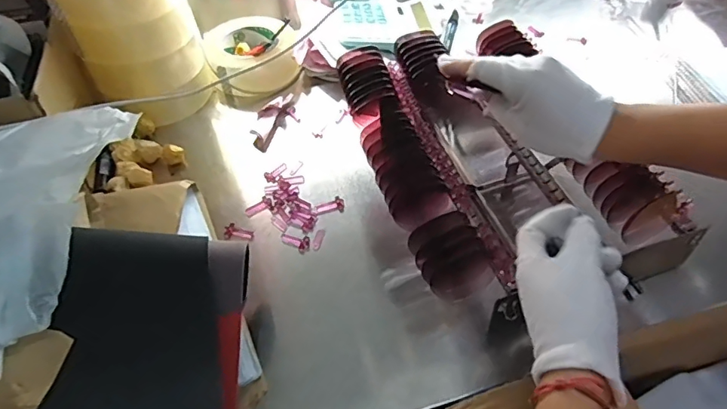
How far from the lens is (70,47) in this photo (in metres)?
0.57

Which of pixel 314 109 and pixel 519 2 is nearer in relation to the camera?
pixel 314 109

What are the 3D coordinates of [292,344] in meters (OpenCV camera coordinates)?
(-0.061, 0.123, 0.437)

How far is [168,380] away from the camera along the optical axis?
1.258 feet

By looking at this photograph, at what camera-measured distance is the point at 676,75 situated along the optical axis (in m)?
0.66

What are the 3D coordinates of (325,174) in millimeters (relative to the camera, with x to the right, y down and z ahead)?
(-43, -35, 567)

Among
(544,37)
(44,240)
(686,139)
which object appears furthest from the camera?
(544,37)

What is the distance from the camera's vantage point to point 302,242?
506 millimetres

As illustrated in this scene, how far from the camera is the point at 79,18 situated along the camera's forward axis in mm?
526

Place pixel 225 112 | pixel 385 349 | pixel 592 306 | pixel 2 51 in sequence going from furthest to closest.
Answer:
pixel 225 112, pixel 2 51, pixel 385 349, pixel 592 306

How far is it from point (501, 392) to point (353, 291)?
16.4 cm

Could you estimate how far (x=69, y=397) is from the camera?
0.35 metres

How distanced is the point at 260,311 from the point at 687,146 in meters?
0.38

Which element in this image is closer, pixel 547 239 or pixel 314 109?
pixel 547 239

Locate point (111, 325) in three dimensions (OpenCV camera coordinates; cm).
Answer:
(-19.0, 9.2, 38.1)

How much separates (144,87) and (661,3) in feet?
2.72

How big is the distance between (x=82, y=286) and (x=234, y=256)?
0.370 ft

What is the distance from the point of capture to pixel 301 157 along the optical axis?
1.930ft

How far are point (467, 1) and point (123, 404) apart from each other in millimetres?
732

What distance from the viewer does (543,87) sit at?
1.177ft

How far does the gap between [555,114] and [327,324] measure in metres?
0.26

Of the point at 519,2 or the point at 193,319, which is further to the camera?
the point at 519,2

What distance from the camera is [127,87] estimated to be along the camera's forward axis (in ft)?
1.94
